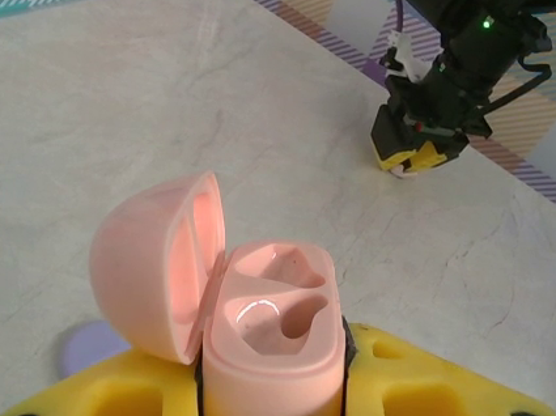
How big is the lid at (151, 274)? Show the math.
True span ≈ 2.6 cm
Opposite edges: (132, 344), (178, 179)
Span in the image = √((178 - 132)² + (344 - 179)²) = 171 px
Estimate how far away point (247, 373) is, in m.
0.06
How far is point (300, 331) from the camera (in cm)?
7.9
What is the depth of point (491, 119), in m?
0.70
